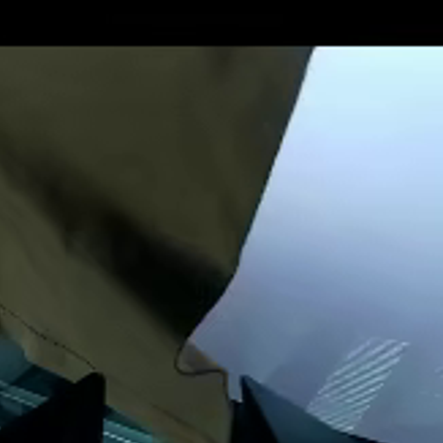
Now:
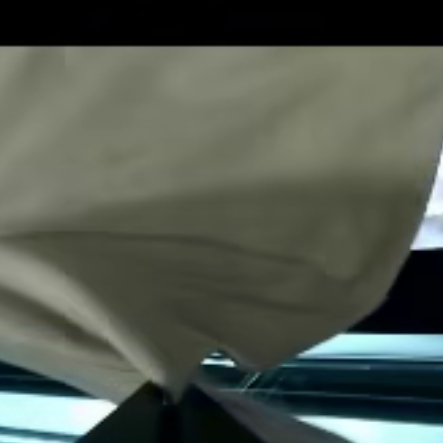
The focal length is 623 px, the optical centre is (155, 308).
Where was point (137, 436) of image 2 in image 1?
on the gripper
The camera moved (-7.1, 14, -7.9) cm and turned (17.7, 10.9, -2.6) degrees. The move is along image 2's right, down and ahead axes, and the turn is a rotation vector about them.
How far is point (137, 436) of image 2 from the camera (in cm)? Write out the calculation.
Match in image 1: it moves with the camera, so can't triangulate
Depth ≈ 12.2 cm
